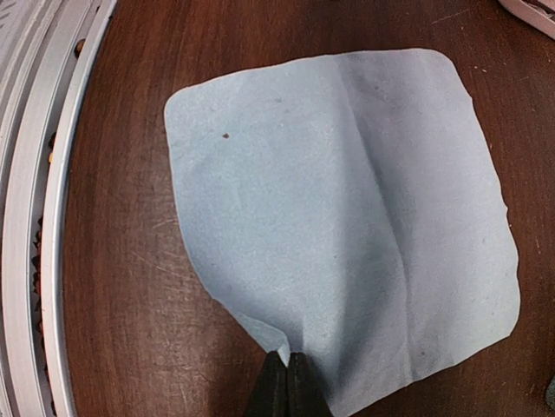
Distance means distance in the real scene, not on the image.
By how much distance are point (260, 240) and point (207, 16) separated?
4.17 inches

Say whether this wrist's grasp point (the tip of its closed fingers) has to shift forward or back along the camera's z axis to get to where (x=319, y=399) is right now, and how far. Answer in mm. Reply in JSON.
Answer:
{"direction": "back", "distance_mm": 29}

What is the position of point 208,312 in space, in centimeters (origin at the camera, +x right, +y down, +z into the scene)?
(-2.6, 3.7, 9.7)

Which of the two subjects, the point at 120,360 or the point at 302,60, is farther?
the point at 302,60

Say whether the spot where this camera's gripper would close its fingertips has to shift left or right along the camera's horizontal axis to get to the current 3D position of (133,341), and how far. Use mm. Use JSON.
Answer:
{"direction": "left", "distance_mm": 58}

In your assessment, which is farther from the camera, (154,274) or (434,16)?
(434,16)

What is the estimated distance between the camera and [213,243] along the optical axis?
0.328 feet

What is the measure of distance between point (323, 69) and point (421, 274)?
0.294 ft

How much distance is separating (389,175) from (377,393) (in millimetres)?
84

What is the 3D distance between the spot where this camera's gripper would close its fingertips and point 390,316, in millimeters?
41

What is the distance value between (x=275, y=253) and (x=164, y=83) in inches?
3.27

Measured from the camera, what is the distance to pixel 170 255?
0.099 m

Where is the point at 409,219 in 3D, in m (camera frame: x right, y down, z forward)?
(0.048, 0.005, 0.103)

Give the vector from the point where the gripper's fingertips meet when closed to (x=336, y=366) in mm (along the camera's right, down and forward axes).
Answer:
(18, 2, 0)

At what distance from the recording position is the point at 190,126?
0.107m

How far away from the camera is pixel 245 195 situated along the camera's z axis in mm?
103

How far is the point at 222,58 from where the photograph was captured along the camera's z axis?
11.2cm

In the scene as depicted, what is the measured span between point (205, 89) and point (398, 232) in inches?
3.66

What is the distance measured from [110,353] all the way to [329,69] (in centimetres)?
14.5

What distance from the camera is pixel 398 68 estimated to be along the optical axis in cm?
11.4

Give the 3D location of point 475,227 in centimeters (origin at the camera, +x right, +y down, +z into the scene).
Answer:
(8.0, 0.9, 10.4)

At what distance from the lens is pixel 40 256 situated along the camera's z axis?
0.097m

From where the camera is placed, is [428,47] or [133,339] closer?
[133,339]

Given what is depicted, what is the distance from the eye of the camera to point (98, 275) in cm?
9.7

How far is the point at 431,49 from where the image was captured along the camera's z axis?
11.7 cm
